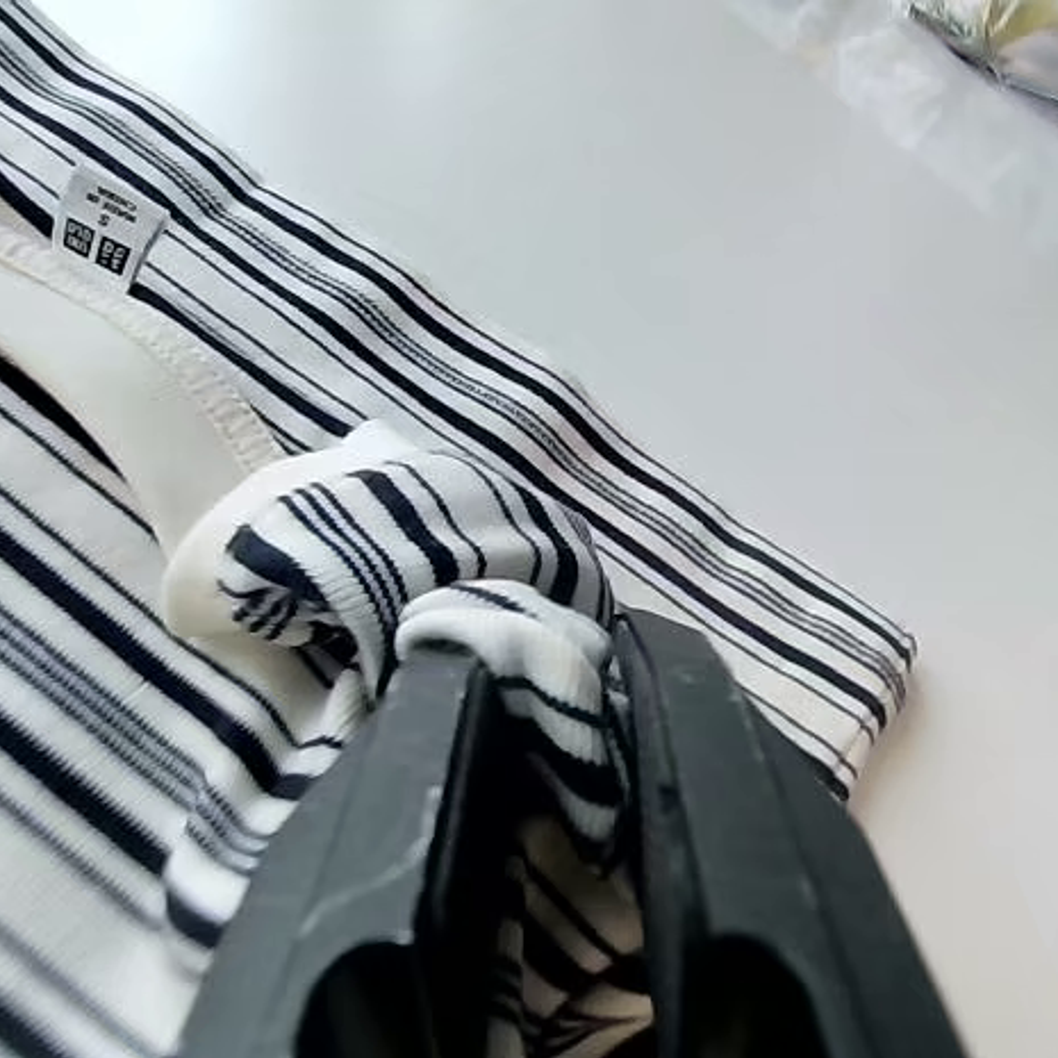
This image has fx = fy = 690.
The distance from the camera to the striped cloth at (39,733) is 93 mm.
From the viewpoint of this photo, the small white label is 147 mm away.
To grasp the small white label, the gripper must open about 20 mm.
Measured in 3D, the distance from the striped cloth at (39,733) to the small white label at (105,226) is 114 mm.
